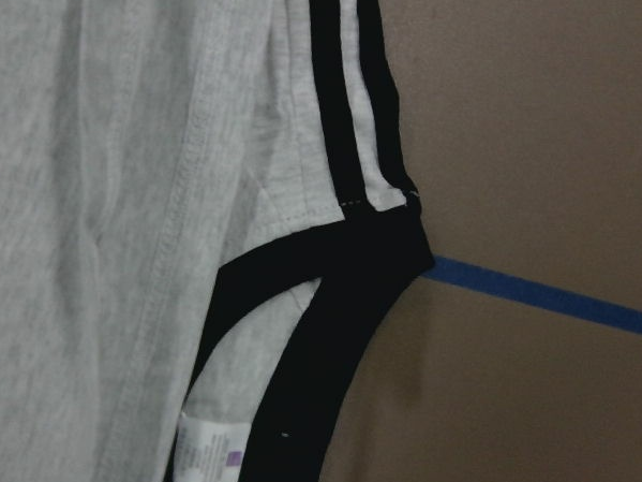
Question: The spot at [311, 379] — depth?
a. 181 mm
b. 1051 mm
c. 584 mm
d. 325 mm
Answer: a. 181 mm

Question: Distance of the spot at [184, 16] relative to the spot at [139, 12]?
Answer: 15 mm

Question: What's the camera's distance to the spot at [139, 12]?
a. 169 mm
b. 266 mm
Answer: a. 169 mm

Question: I'd like the distance from the camera to the spot at [538, 15].
a. 1543 mm
b. 797 mm
c. 213 mm
d. 412 mm
Answer: c. 213 mm

Question: The spot at [454, 331] and the spot at [137, 425]: which is further from the camera?
a. the spot at [137, 425]
b. the spot at [454, 331]
Answer: b. the spot at [454, 331]

Question: Along the viewing direction, how far away is the spot at [184, 16]?
a. 568 mm
b. 173 mm
c. 257 mm
d. 382 mm
Answer: b. 173 mm

Question: depth from camera for the spot at [498, 34]
a. 131 mm
b. 52 mm
c. 82 mm
d. 207 mm
Answer: d. 207 mm

